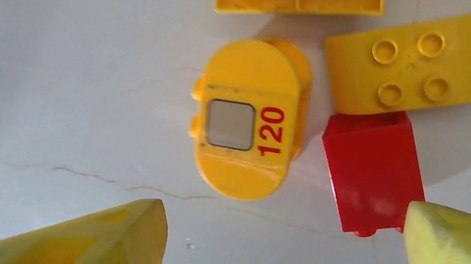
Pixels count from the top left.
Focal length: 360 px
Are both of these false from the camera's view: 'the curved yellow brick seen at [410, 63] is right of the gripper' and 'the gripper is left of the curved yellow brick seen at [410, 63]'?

No

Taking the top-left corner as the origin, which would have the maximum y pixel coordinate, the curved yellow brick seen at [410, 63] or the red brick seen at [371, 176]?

The red brick

